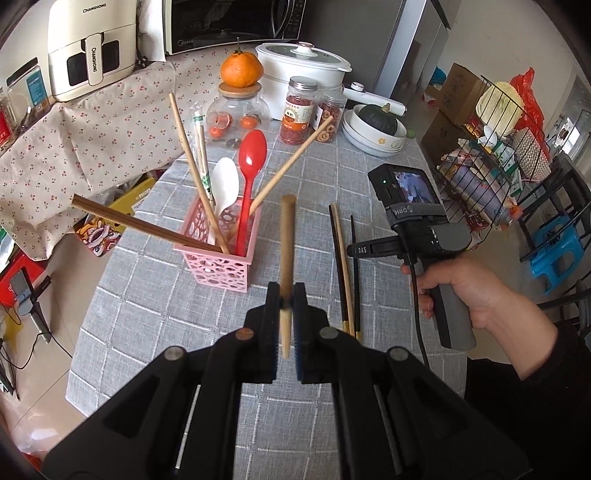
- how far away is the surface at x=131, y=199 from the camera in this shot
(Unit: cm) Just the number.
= 50.8
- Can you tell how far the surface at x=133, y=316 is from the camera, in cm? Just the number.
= 23.6
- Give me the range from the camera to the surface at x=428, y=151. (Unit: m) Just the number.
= 1.129
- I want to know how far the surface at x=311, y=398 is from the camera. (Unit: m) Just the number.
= 0.221
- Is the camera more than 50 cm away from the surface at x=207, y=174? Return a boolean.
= false
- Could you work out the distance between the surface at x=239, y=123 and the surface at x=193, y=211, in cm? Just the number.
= 28.1
